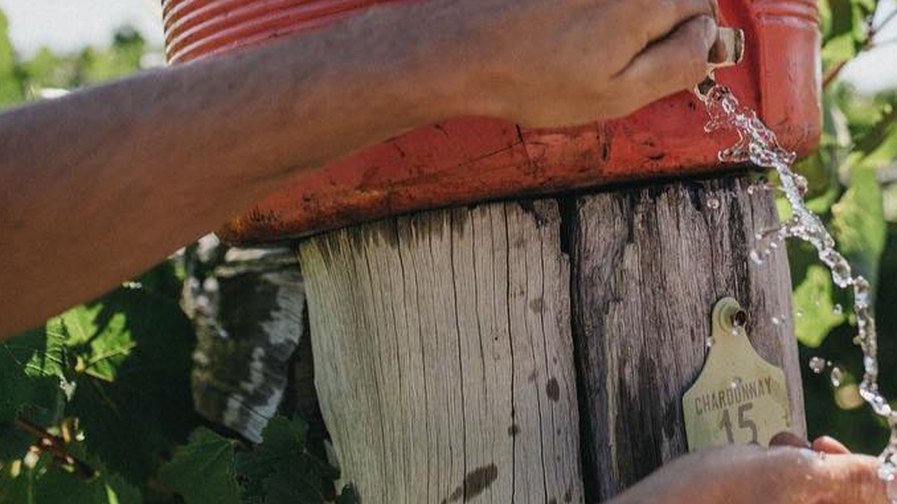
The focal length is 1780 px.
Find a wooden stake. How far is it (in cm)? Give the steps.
Position in the image: (532, 339)
Edge pixels: (322, 404), (785, 266)
Size in the image = √((785 - 322)² + (404 - 266)²) = 483 px
Actual size ≈ 20.0 cm
Depth = focal length · actual size / size in the image = 1780 · 20.0 / 483 = 73.7 cm
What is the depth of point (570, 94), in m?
0.66
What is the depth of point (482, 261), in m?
0.74
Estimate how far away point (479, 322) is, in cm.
73.2
